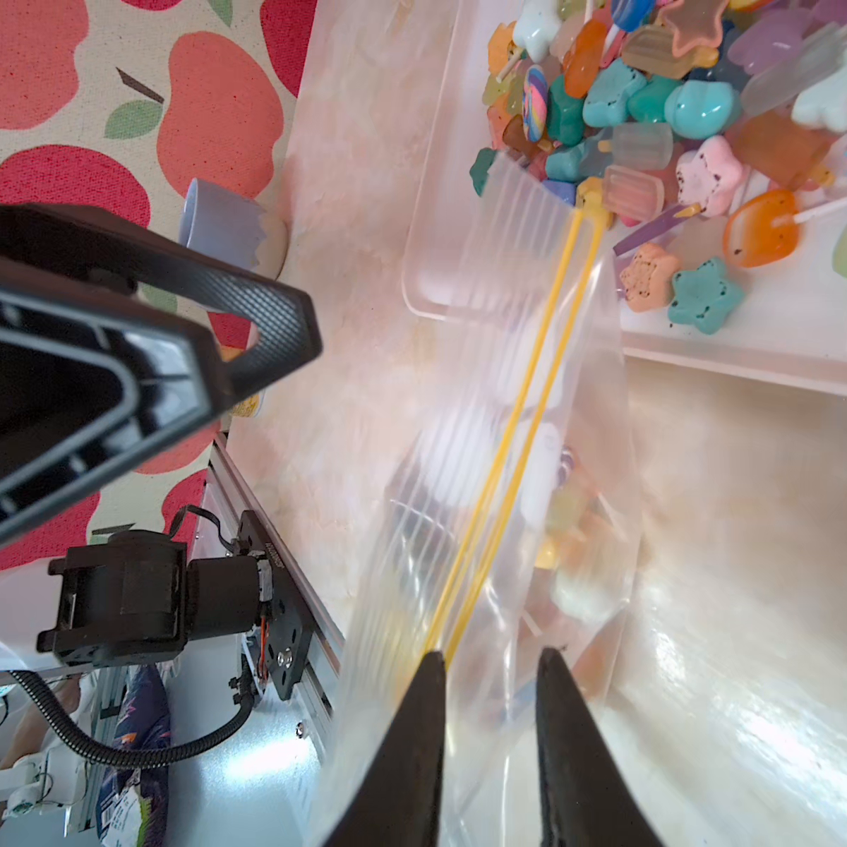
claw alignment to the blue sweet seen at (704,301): right: 7.1 centimetres; up: 4.8 centimetres
